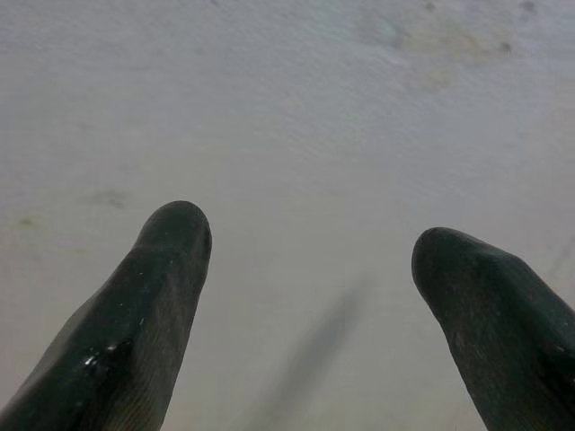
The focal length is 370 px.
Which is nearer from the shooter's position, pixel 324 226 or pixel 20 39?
pixel 20 39

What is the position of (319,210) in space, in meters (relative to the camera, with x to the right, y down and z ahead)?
(0.028, -0.004, 0.304)

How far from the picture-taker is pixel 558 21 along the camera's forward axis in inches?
9.36

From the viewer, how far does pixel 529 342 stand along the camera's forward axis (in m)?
0.061

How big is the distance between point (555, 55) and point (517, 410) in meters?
0.281

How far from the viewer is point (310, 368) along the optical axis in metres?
0.438

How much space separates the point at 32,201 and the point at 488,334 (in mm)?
309

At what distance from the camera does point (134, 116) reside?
0.244 metres

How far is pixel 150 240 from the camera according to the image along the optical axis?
0.077 m

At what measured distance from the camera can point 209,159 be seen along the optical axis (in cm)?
26.8

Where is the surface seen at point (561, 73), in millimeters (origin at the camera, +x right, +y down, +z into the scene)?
(202, -104, 259)

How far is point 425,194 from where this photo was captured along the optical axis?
307 mm

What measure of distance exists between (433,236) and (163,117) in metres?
0.208

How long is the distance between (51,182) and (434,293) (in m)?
0.276

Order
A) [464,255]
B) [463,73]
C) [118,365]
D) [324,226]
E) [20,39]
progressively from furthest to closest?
[324,226] → [463,73] → [20,39] → [464,255] → [118,365]

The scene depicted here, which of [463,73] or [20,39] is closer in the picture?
[20,39]

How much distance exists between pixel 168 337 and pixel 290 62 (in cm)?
20.9

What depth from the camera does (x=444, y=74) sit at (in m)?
0.250

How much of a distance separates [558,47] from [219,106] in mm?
239

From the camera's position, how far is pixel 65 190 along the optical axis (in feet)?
0.888

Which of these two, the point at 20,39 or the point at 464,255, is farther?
the point at 20,39

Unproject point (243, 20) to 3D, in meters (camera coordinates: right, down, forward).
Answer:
(-0.025, -0.119, 0.218)

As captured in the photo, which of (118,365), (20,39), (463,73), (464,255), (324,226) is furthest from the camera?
(324,226)
